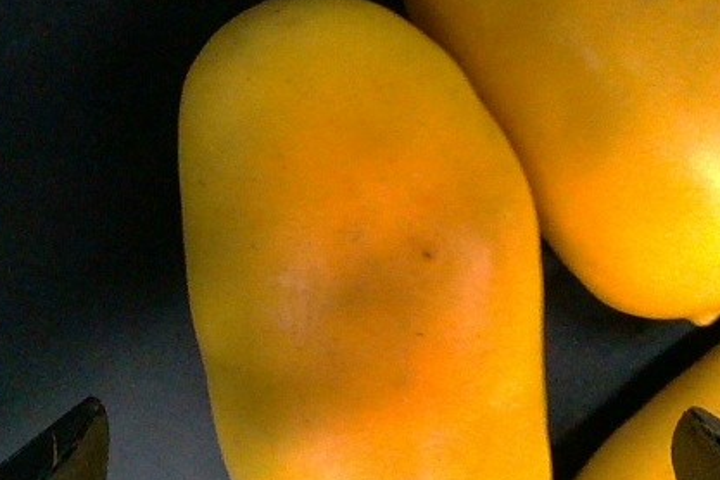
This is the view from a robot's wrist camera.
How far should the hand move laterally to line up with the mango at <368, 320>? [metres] 0.003 to the left
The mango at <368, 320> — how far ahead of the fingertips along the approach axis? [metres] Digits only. 0.009
